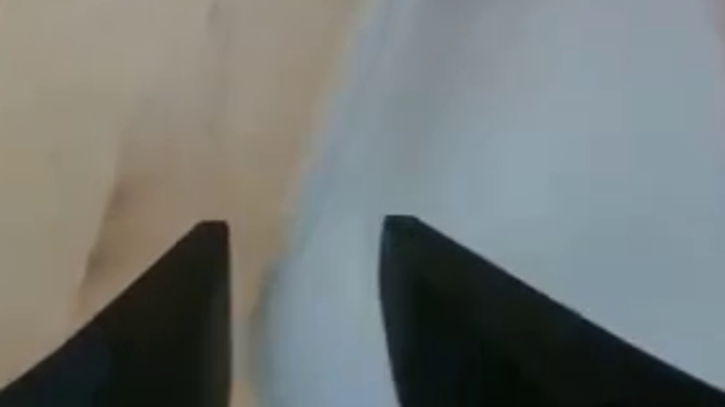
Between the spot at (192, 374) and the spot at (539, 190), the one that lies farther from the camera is the spot at (539, 190).
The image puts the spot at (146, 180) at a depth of 20.1 cm.
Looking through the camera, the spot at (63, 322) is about 20.6 cm away.
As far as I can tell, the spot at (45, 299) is 20.5 cm from the camera.
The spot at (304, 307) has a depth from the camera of 20.8 cm.
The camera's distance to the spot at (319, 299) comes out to 20.8 cm.
